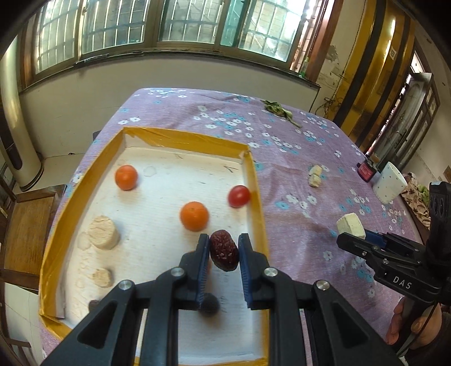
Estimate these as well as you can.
Edge to edge, the red tomato located at (238,194) spans 3.0 cm.
Of the pair the red tomato located at (238,194) and the dark red date located at (224,254), the one farther out is the red tomato.
